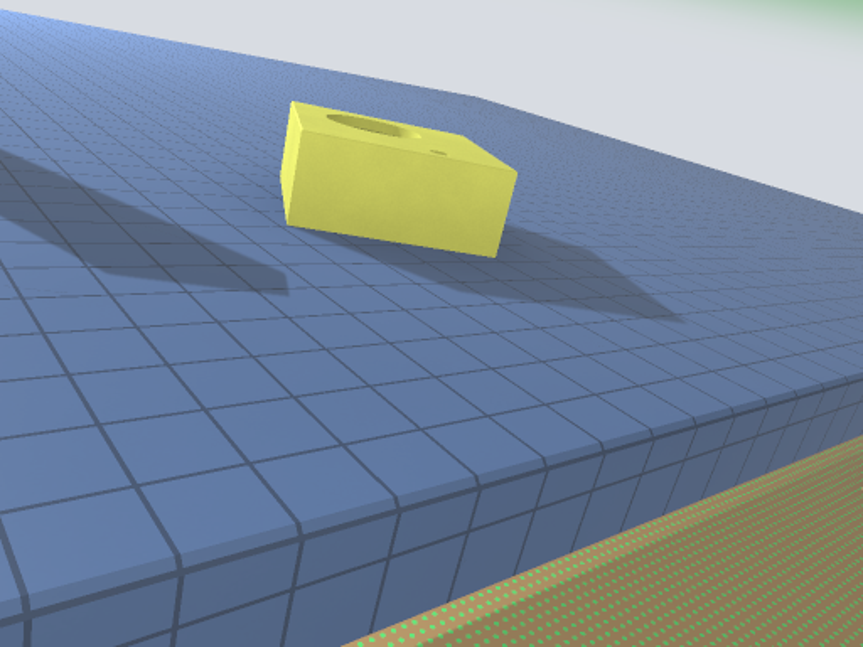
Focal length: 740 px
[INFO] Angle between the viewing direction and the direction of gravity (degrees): 70 degrees
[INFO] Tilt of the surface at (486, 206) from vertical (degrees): 0 degrees
